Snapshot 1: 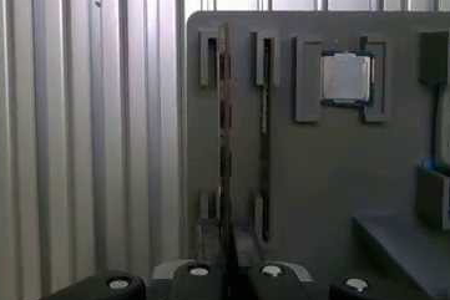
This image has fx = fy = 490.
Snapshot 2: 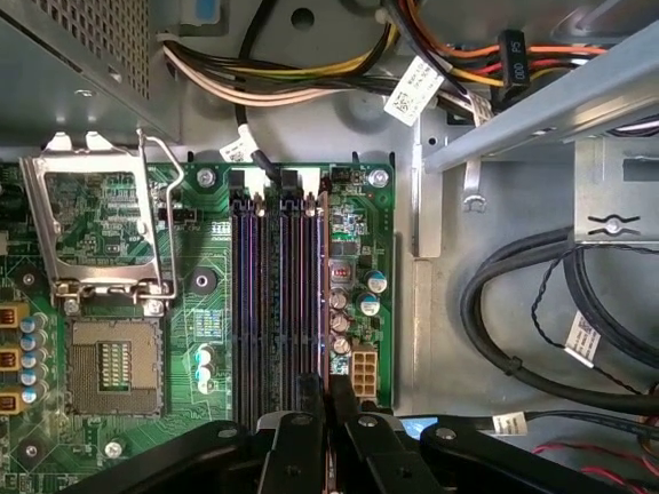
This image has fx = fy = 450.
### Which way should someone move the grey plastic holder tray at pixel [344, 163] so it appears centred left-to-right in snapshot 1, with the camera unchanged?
left

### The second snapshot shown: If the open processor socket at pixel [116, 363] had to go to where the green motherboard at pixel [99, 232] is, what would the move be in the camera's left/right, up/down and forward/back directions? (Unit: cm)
1 centimetre to the left, 6 centimetres up, 0 centimetres back

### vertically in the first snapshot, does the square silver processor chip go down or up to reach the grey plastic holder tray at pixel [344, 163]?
down

